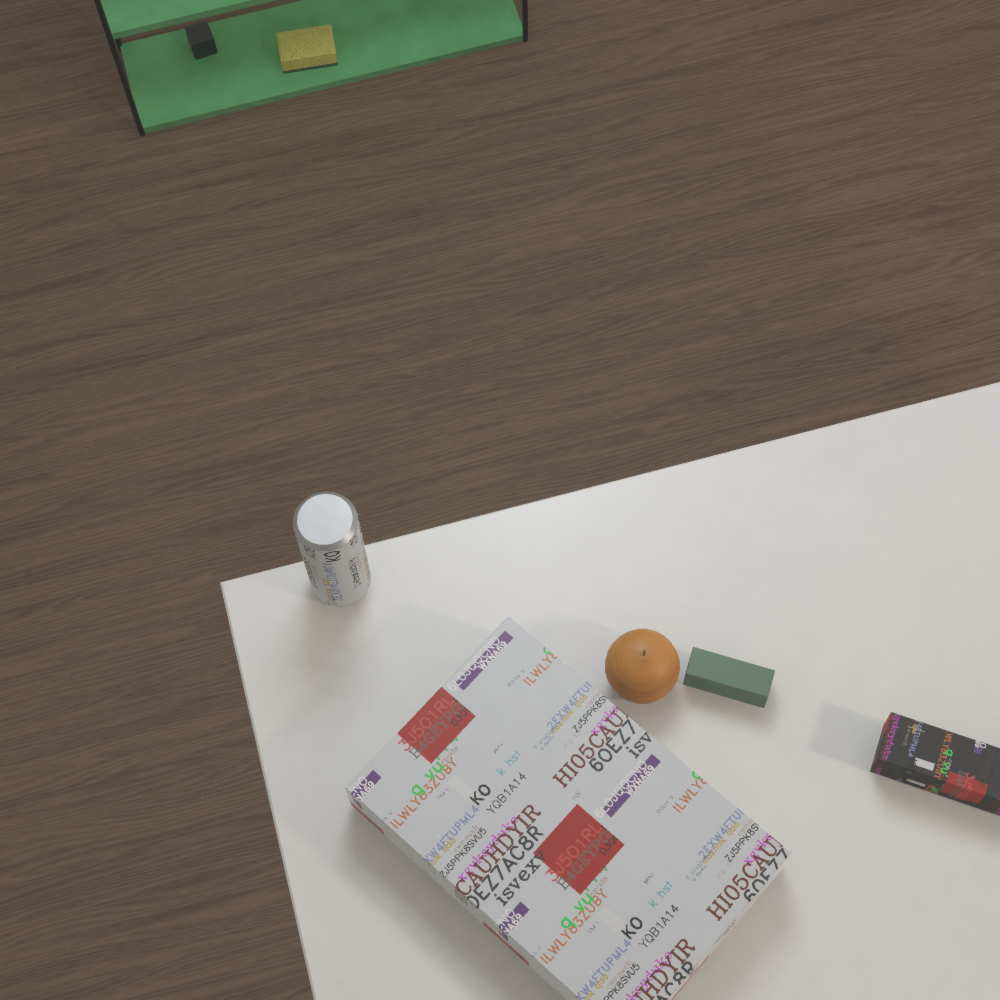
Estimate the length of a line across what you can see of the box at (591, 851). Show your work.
Real size ~ 30.1 cm
Edge pixels: (421, 709), (710, 952)
Apparent size = sqrt((710 - 421)**2 + (952 - 709)**2) = 378 px
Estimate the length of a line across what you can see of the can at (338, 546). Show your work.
Real size ~ 5.1 cm
Edge pixels: (303, 558), (362, 539)
Apparent size = sqrt((362 - 303)**2 + (558 - 539)**2) = 62 px
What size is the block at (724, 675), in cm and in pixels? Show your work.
Real size ~ 7.0 cm
Edge pixels: (688, 665), (769, 689)
Apparent size = sqrt((769 - 688)**2 + (689 - 665)**2) = 84 px
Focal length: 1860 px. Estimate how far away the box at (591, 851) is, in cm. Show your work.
Depth = focal length * real size / apparent size = 1860 * 30.1 / 378 = 148.1 cm
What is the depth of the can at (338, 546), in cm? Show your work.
Depth = focal length * real size / apparent size = 1860 * 5.1 / 62 = 153.0 cm
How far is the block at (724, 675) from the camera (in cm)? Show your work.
Depth = focal length * real size / apparent size = 1860 * 7.0 / 84 = 155.0 cm
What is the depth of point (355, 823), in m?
1.548
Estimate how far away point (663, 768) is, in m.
1.505
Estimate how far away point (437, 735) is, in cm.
152.0
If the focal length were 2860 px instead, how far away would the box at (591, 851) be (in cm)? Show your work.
Depth = focal length * real size / apparent size = 2860 * 30.1 / 378 = 227.7 cm
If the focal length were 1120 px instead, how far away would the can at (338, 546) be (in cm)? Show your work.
Depth = focal length * real size / apparent size = 1120 * 5.1 / 62 = 92.1 cm
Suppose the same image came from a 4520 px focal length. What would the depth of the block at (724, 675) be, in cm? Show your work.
Depth = focal length * real size / apparent size = 4520 * 7.0 / 84 = 376.7 cm
